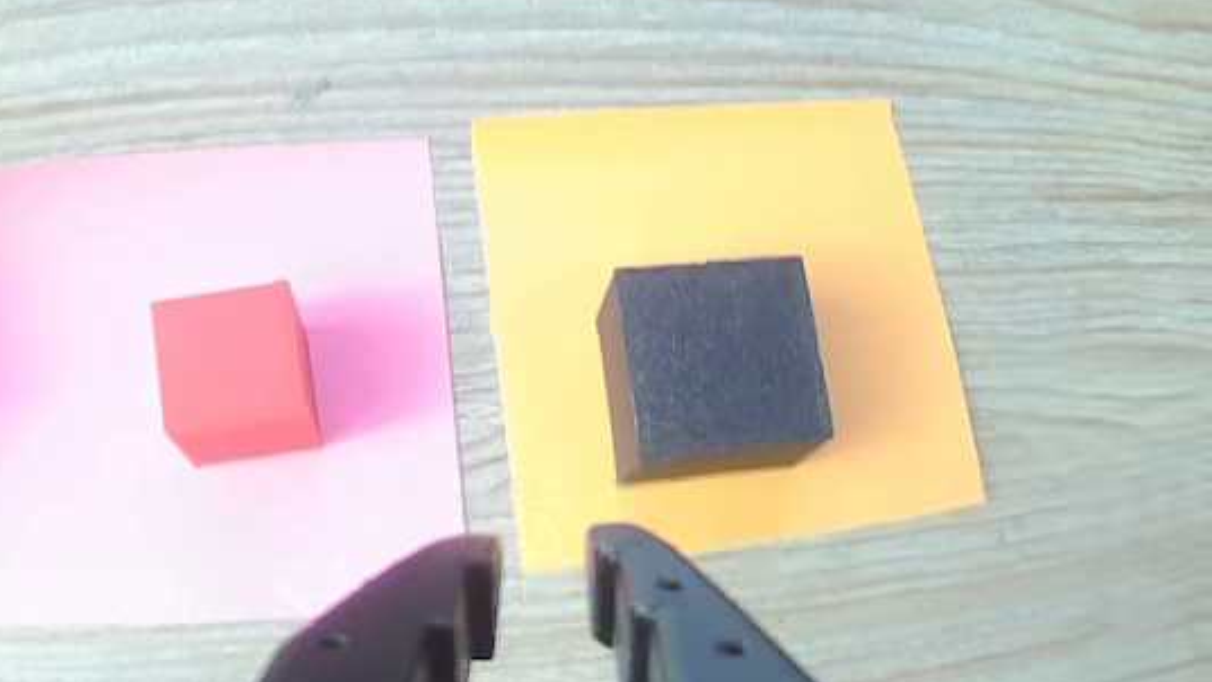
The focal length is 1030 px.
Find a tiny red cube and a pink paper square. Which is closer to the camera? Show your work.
Tiny red cube: pixel (233, 373), depth ≈ 26.6 cm
Pink paper square: pixel (62, 432), depth ≈ 29.5 cm
Compare the depths: 26.6 < 29.5
Closer to the camera: tiny red cube
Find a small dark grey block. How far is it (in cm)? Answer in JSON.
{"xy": [716, 369], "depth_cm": 27.2}
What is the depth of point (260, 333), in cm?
27.0
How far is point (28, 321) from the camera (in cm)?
30.8
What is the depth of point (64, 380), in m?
0.30
